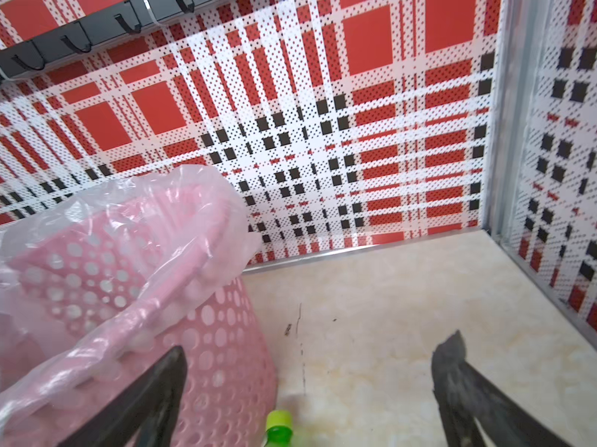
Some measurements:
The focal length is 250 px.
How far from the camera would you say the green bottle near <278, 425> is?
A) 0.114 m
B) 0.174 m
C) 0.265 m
C

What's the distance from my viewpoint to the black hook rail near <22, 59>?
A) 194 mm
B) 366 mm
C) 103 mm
B

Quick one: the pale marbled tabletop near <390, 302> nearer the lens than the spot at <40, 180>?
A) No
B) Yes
B

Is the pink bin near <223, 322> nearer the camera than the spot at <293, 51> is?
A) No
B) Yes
B

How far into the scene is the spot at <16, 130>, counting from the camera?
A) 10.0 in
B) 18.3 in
B

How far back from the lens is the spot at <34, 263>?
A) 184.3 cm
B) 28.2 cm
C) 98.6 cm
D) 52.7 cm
B

